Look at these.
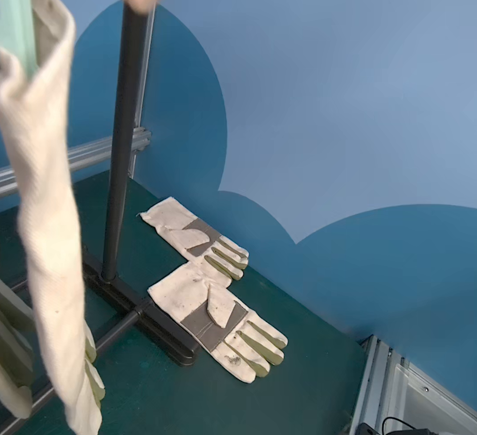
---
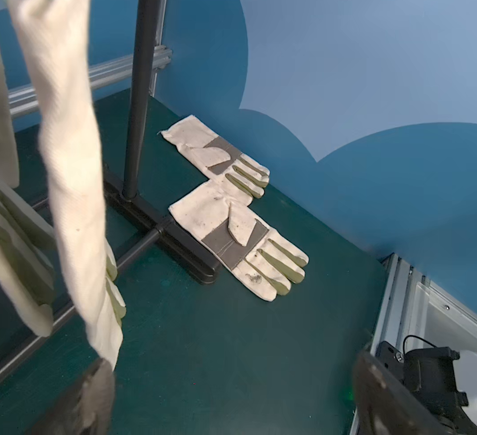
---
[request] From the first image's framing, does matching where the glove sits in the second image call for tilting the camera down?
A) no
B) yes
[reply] B
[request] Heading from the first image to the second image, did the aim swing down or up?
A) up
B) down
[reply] B
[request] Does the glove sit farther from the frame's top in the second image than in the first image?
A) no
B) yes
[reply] A
